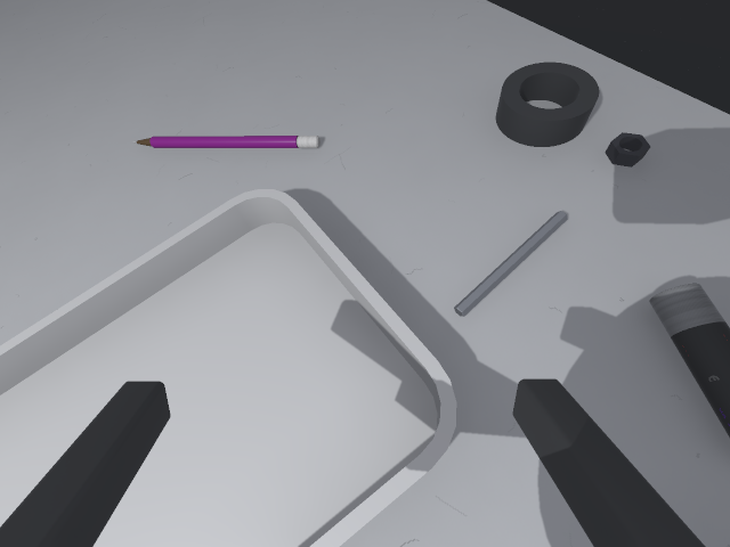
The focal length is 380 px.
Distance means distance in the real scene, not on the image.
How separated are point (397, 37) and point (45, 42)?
0.379 meters

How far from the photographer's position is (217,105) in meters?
0.291

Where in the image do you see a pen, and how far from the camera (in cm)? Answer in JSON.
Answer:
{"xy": [233, 141], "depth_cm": 25.8}

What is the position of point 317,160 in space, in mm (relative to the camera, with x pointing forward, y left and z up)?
(249, 32, 75)

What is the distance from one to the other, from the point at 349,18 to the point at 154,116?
7.25 inches

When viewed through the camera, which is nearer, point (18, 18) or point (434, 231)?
point (434, 231)

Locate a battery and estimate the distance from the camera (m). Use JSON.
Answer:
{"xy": [729, 378], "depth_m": 0.148}

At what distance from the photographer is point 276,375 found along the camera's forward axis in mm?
180

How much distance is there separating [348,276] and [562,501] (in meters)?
0.121

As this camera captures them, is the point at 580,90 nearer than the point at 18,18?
Yes

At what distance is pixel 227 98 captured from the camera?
294 millimetres

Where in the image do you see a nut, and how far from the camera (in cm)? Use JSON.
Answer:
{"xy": [627, 144], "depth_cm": 22.2}

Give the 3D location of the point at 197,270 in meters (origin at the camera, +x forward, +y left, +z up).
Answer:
(0.214, 0.098, 0.002)

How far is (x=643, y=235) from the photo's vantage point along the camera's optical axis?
0.198m

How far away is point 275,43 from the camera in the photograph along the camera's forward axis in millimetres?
322

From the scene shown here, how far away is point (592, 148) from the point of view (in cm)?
22.7

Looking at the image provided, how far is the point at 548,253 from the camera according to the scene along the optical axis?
199 mm

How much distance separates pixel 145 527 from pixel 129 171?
0.229m

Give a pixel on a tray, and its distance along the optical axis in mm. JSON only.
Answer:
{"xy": [235, 378], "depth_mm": 181}

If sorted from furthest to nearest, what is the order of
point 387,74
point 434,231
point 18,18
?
point 18,18, point 387,74, point 434,231

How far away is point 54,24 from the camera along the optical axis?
39.9 centimetres
